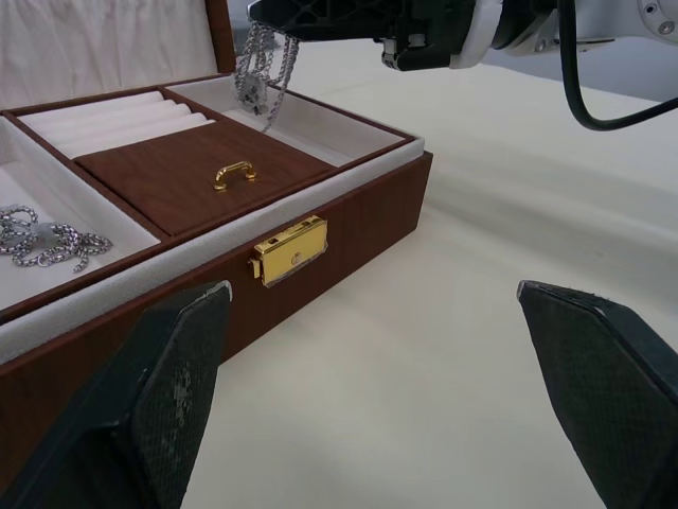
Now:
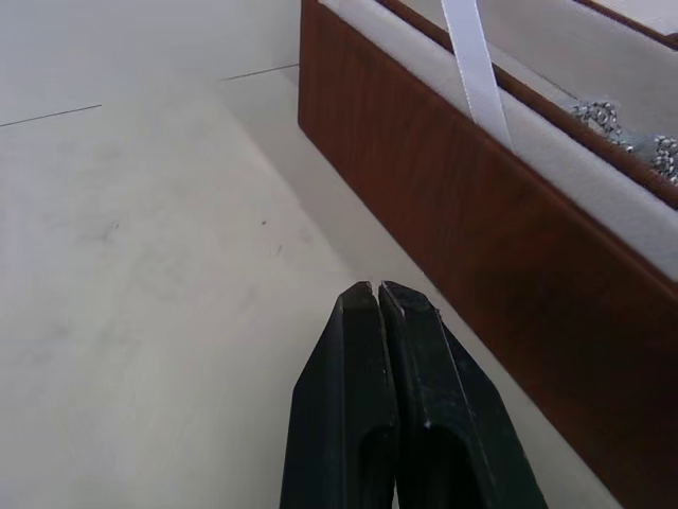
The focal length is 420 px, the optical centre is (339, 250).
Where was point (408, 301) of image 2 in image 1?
on the gripper
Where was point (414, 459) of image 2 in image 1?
on the gripper
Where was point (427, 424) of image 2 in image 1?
on the gripper
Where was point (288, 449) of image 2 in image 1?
on the gripper
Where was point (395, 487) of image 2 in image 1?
on the gripper
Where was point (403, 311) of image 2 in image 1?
on the gripper
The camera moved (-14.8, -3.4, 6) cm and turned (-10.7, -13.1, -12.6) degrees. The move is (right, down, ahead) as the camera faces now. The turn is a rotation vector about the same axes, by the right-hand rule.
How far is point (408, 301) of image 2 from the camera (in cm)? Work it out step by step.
In image 1: it moves with the camera, so can't triangulate
Depth by eye ≈ 8.1 cm
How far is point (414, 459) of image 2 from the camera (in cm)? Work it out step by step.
In image 1: it moves with the camera, so can't triangulate
Depth by eye ≈ 5.9 cm
